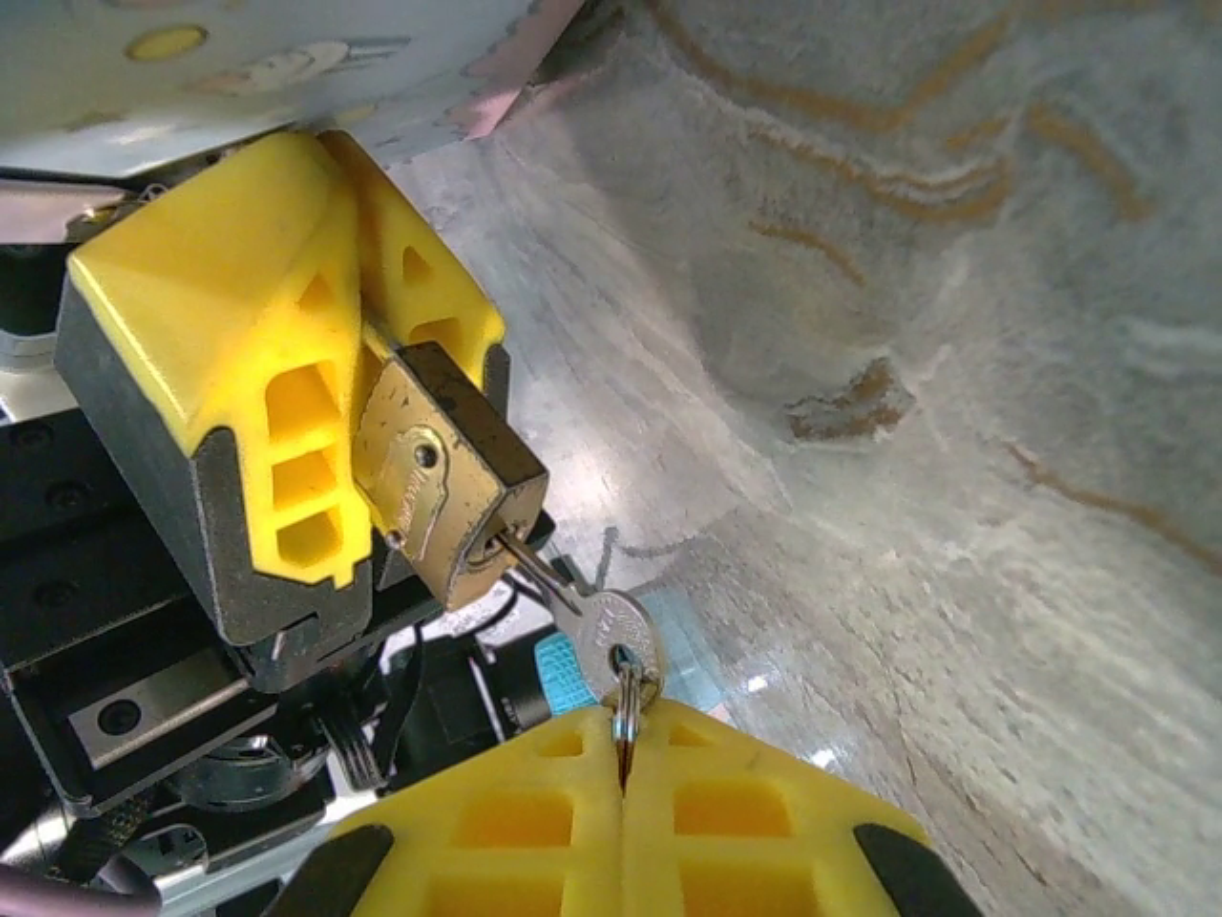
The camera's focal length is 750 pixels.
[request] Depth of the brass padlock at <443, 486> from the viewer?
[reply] 10.0 centimeters.
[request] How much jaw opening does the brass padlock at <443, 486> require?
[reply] 3.2 centimeters.
